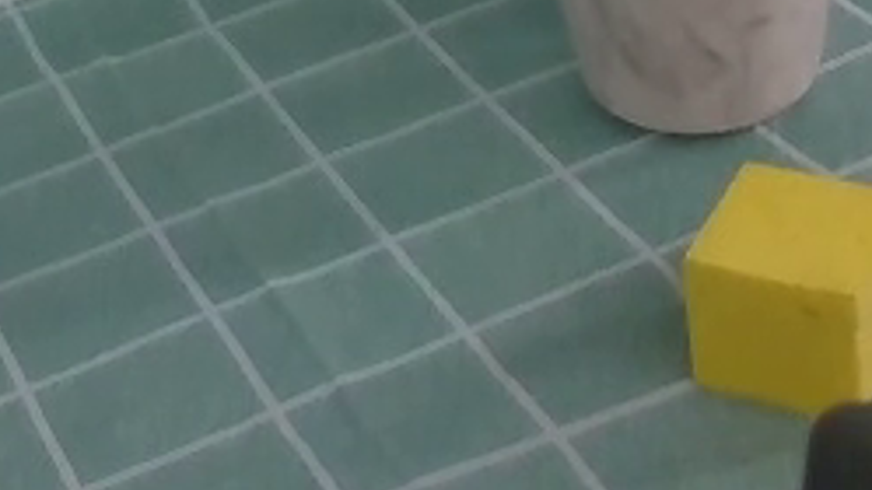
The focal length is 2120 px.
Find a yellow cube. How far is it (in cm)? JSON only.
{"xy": [800, 281], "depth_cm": 43.1}
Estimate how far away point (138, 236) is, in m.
0.55
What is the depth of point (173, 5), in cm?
64.7
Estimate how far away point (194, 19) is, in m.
0.64
